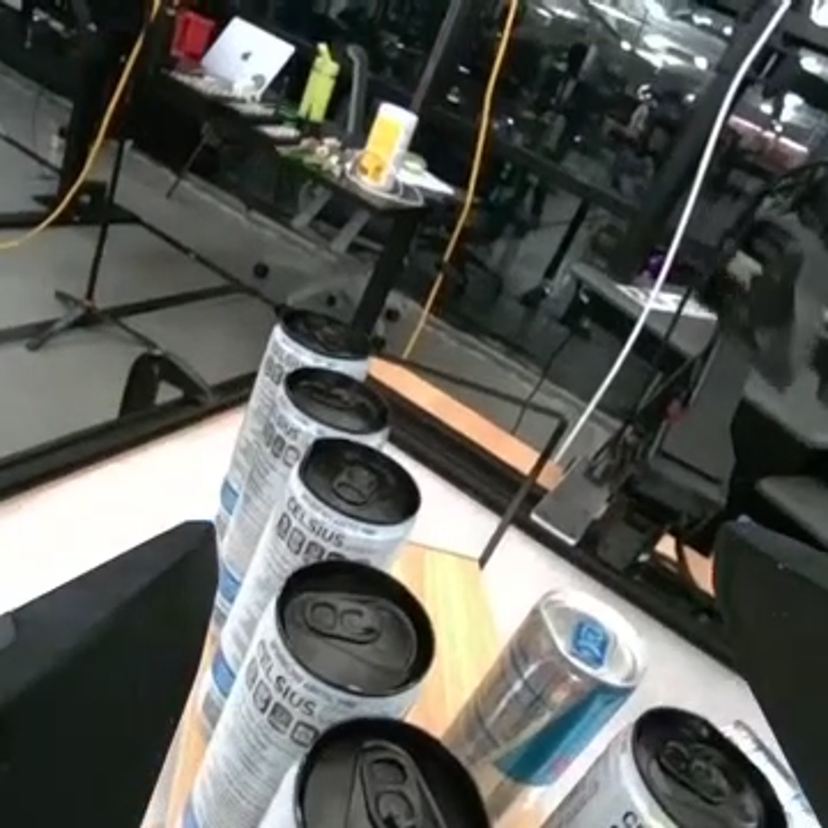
Operator: does the gripper's pointing line pass within 2.9 centimetres of the silver canned beverage at (x=311, y=341)
True or false?
Robot: false
Operator: Is the can at (x=336, y=663) positioned to the left or right of the gripper in this frame?
Robot: left
Operator: In the end effector frame, what up/down move lines me up with the can at (x=336, y=663)? No need to be exact. Say it as you would aloud.
Robot: nine centimetres down
Operator: how much further does the gripper need to advance to be level with the silver canned beverage at (x=311, y=341)
No need to be exact. Say it as you would aloud.
Robot: thirty centimetres
